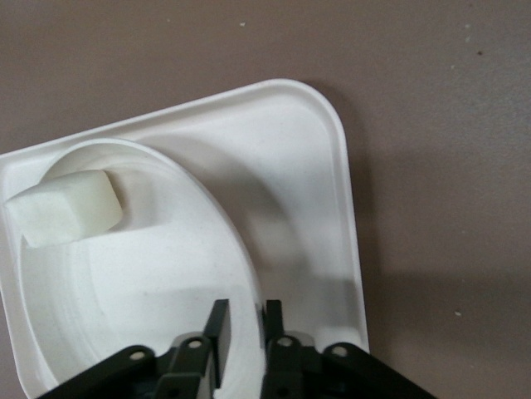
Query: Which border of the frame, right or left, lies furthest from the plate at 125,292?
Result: right
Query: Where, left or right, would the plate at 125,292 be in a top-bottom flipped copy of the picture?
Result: left
